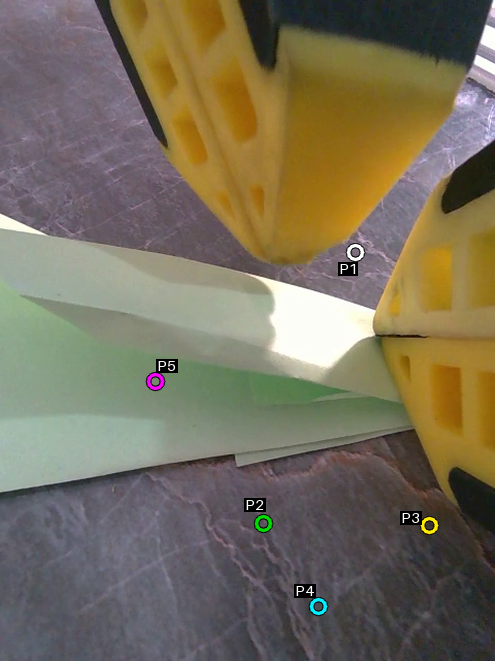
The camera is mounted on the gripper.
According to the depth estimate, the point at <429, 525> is 7.2 centimeters from the camera.
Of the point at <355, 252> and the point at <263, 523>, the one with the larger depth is the point at <355, 252>.
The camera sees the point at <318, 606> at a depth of 6.5 centimeters.
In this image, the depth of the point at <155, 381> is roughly 9.1 centimeters.
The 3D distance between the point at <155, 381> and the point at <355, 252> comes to 6.6 centimeters.
